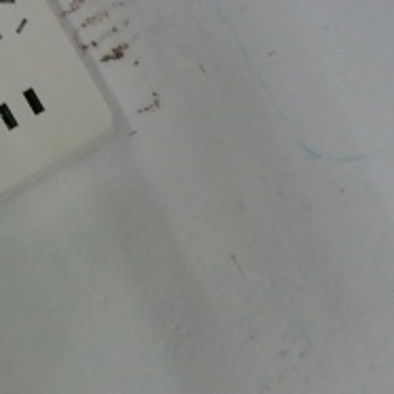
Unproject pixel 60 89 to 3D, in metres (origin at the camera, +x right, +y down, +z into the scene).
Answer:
(-0.063, -0.049, 0.206)

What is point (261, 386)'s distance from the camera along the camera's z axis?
0.252 meters

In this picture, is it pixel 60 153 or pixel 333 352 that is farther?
pixel 333 352

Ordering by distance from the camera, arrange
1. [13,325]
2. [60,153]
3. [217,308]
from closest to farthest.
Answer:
[60,153] → [13,325] → [217,308]

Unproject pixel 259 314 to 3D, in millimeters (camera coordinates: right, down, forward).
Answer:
(32, 62, 252)

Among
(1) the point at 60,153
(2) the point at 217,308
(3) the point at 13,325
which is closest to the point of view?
(1) the point at 60,153

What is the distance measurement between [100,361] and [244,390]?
0.078m

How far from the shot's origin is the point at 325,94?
0.261m

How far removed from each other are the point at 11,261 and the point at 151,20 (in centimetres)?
14.7

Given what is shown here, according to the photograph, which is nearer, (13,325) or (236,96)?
(13,325)

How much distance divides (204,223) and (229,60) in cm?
8.9

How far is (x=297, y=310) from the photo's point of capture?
0.841 ft

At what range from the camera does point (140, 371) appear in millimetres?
240

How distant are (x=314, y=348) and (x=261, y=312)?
0.115 feet

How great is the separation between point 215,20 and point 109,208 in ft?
0.383

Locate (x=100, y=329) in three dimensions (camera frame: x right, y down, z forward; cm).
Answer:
(-5.0, 6.9, 23.6)

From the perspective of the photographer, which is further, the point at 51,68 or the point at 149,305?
the point at 149,305

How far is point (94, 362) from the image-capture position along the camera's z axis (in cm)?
23.5

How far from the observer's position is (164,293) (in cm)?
24.3

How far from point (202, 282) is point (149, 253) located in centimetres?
3.2

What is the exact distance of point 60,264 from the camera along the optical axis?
0.233 metres

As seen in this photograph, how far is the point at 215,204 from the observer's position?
248 millimetres

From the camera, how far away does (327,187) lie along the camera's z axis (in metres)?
0.261
